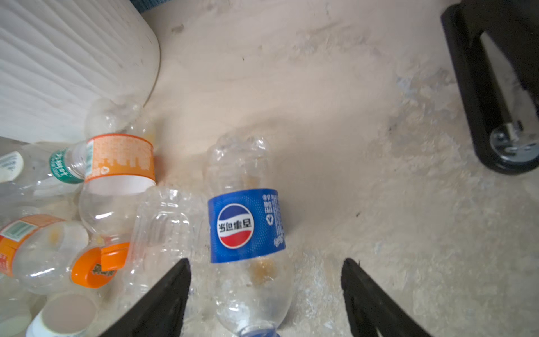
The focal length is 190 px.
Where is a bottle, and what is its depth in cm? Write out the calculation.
Pixel: (255, 249)
Edge pixels: (210, 239), (283, 233)
Apparent span = √((283 − 210)² + (239 − 233)²) = 73 px
Physical span ≈ 5.1 cm
Distance = focal length × physical span ÷ apparent span = 190 × 5.1 ÷ 73 = 13.3 cm
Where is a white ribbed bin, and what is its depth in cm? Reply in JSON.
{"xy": [79, 49], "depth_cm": 18.3}
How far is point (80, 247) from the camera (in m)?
0.215
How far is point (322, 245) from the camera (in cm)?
16.3
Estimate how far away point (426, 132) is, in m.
0.165
